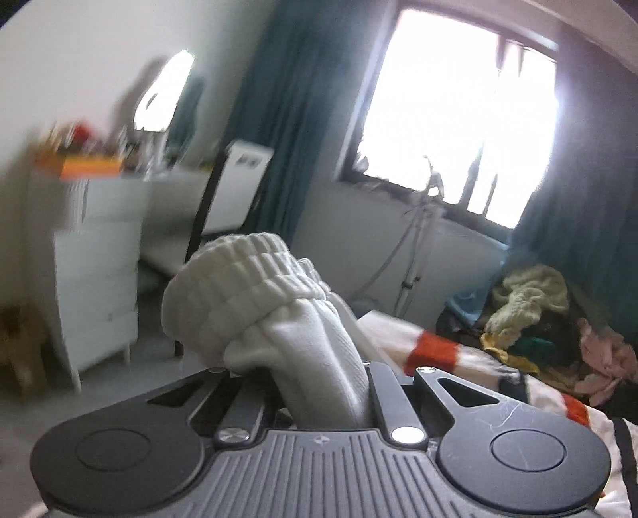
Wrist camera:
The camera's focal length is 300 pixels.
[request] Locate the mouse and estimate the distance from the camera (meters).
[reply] I don't see any mouse in this image.
